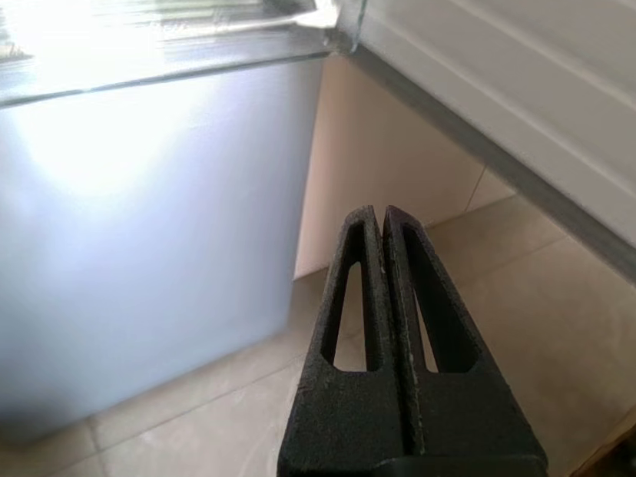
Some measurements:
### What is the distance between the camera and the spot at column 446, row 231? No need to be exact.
That's 151 centimetres.

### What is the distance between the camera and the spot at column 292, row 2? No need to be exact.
That's 57 centimetres.

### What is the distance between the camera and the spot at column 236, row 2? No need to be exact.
That's 57 centimetres.

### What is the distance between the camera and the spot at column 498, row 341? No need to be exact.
That's 126 centimetres.

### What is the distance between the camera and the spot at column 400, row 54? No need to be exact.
That's 48 centimetres.

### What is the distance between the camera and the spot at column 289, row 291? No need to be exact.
That's 113 centimetres.

